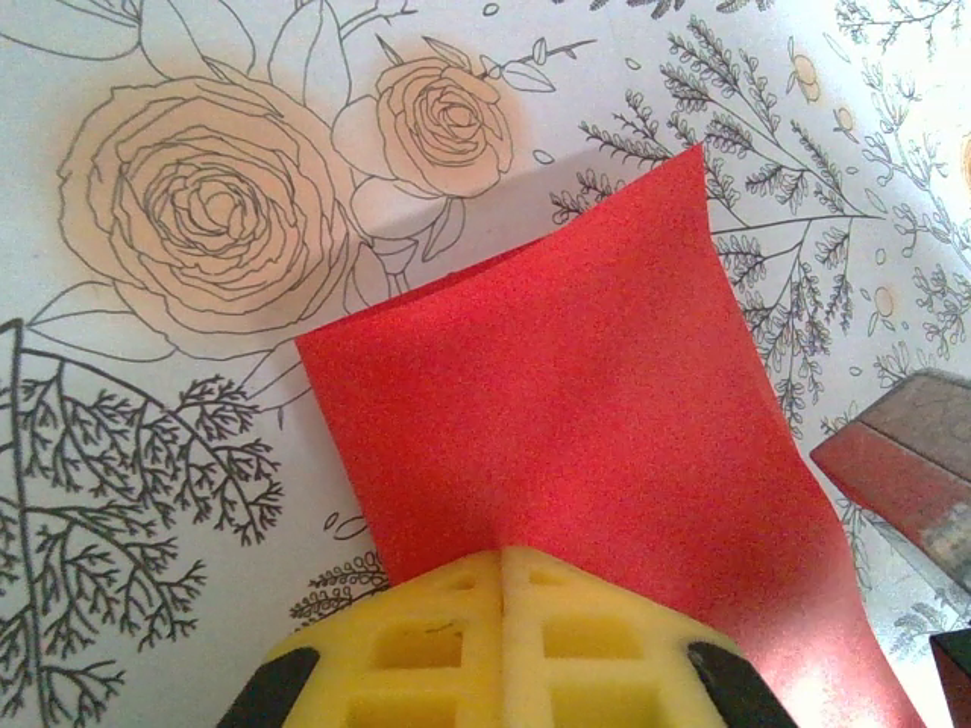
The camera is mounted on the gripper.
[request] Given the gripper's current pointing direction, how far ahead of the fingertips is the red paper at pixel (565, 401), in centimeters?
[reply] approximately 2.3 centimeters
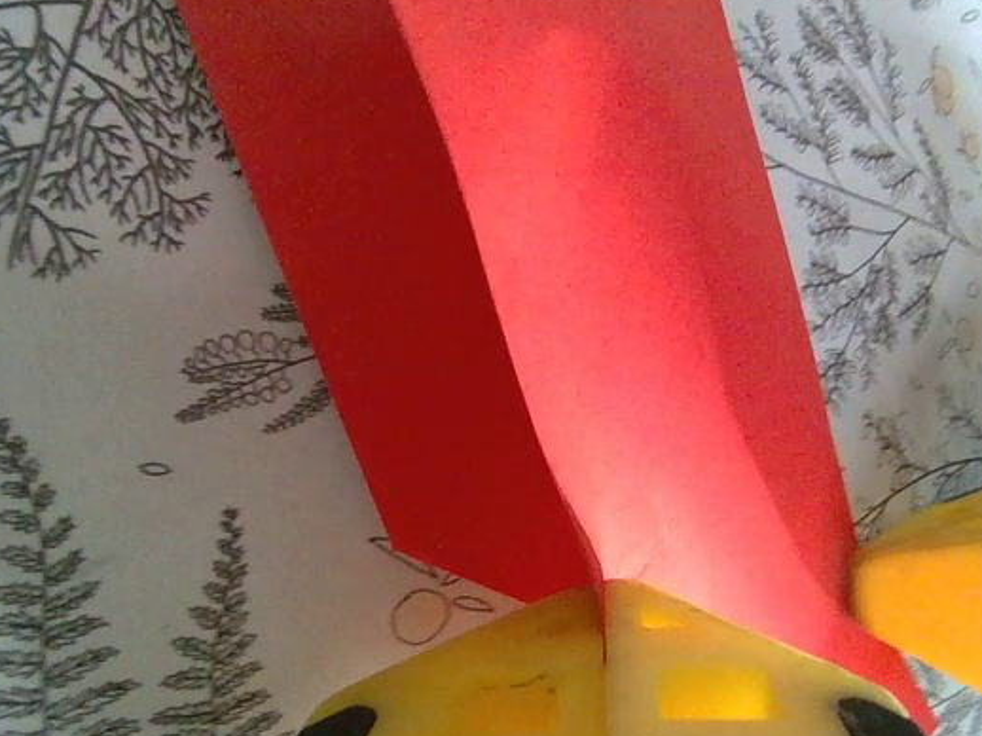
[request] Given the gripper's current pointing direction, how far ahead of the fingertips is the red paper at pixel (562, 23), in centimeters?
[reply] approximately 6.5 centimeters
